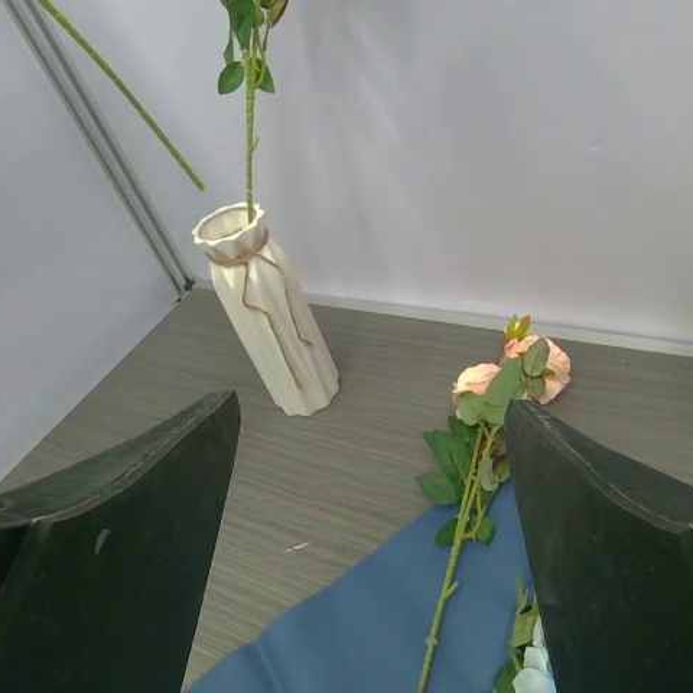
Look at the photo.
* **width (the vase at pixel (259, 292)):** 8 cm
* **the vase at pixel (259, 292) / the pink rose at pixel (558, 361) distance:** 30 cm
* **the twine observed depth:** 52 cm
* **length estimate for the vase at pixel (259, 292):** 24 cm
